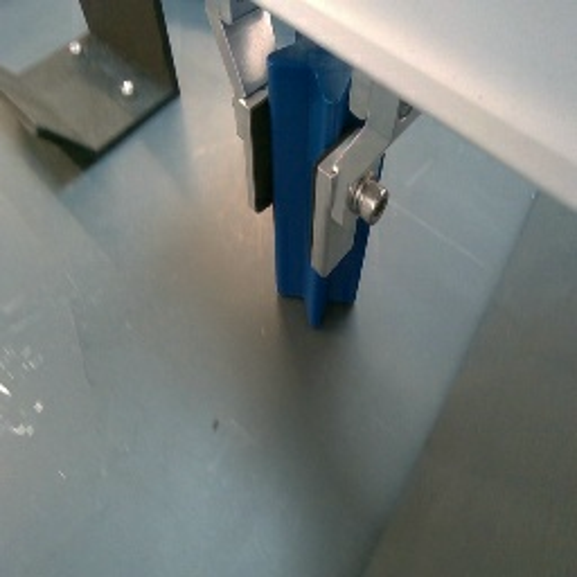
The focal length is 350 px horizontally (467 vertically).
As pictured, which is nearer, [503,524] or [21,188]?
[503,524]

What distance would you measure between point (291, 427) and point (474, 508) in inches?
3.15

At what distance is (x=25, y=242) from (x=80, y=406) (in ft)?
0.333

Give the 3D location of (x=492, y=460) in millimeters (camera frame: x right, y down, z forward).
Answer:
(91, 56, 151)

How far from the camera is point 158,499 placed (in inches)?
6.00

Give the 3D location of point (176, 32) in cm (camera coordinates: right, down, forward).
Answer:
(-9.9, -18.0, 32.8)

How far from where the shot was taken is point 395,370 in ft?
0.575

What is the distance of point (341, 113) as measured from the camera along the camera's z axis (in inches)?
4.72

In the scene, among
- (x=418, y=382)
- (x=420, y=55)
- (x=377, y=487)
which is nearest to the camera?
(x=420, y=55)

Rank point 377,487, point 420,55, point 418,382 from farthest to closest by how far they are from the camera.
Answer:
1. point 418,382
2. point 377,487
3. point 420,55

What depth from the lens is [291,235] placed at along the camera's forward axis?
0.554 feet

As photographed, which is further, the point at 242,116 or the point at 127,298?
the point at 127,298

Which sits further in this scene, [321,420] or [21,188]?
[21,188]

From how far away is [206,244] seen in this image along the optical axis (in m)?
0.214

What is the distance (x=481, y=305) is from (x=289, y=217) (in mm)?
113

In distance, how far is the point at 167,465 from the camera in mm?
158

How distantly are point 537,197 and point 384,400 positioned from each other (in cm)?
14.8

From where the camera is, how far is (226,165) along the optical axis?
245mm

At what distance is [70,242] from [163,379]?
0.328 feet

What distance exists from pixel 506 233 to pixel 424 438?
0.116 m

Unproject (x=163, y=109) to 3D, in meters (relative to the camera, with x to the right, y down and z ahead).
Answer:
(-0.093, -0.106, 0.275)

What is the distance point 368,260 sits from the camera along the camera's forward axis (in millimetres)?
206

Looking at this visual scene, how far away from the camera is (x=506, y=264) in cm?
20.0
